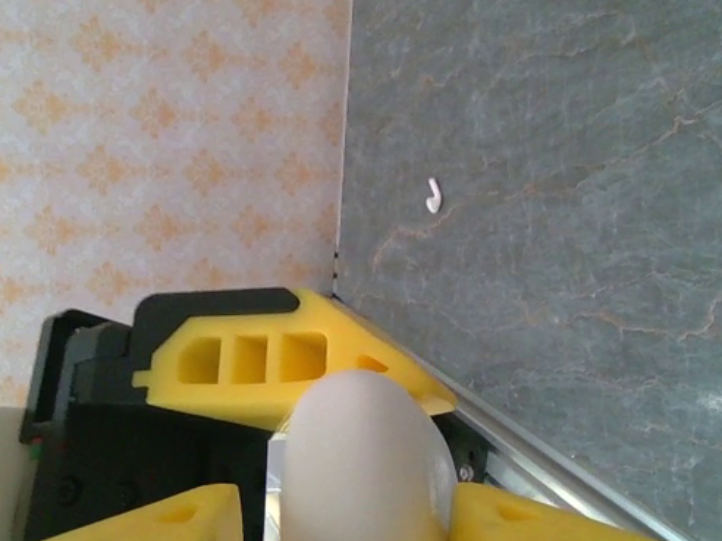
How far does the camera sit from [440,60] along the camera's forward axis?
0.542 m

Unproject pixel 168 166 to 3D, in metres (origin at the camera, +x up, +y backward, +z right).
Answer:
(0.132, -0.724, -0.245)

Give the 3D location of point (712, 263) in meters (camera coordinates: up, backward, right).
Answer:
(0.004, -0.328, 0.198)

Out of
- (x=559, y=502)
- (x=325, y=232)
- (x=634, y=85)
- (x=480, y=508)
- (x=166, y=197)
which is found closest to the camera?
(x=480, y=508)

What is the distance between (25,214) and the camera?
662 mm

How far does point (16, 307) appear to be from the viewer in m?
0.681

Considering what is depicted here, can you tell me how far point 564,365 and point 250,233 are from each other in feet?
1.620

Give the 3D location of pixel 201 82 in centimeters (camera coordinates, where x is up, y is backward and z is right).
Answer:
(23.4, -71.7, -19.9)

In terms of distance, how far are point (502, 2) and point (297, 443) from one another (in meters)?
0.470

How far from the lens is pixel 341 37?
0.786 m

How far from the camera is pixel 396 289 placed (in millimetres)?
638

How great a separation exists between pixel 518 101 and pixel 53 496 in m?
0.427

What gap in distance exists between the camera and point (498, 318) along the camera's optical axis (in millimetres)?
492

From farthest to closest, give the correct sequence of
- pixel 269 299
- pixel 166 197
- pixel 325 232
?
pixel 325 232 → pixel 166 197 → pixel 269 299

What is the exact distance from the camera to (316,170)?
819 millimetres

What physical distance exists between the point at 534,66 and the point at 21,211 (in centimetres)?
57.8

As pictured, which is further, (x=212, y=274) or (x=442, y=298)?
(x=212, y=274)

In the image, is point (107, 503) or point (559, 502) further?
point (559, 502)

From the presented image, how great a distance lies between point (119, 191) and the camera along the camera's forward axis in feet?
2.308

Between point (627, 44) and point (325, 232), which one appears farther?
point (325, 232)

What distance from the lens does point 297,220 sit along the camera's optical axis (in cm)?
82.6

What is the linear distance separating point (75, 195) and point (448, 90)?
454 millimetres

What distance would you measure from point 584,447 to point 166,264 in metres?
0.556
